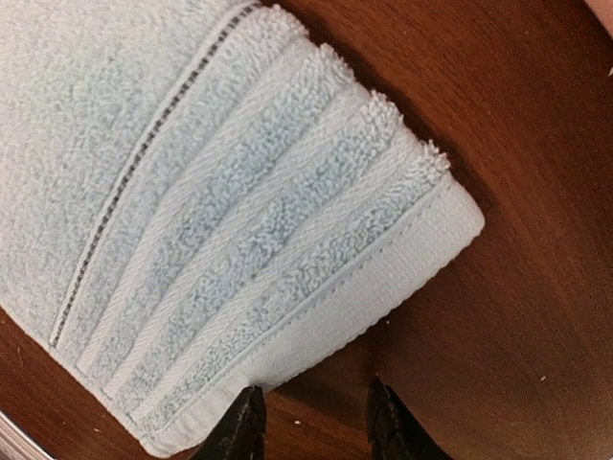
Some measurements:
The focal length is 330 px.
Between the point at (503, 125) and the point at (184, 389), the greater distance from the camera belongs to the point at (184, 389).
The camera is separated from the point at (477, 310) by 3.4 inches.
With the point at (560, 88) set to zero depth, the point at (294, 438) sits at 1.8 inches.
The actual distance between the point at (45, 196) and the point at (136, 194) is close to 1.6 inches.
Going straight from the point at (184, 389) to the point at (560, 88) covers 5.9 inches.
The point at (136, 194) is at a depth of 3.1 inches.
The estimated depth of the point at (45, 196) from the camera is 3.2 inches.
The straight-line distance between the point at (294, 438) and the point at (477, 310) is 3.3 inches.
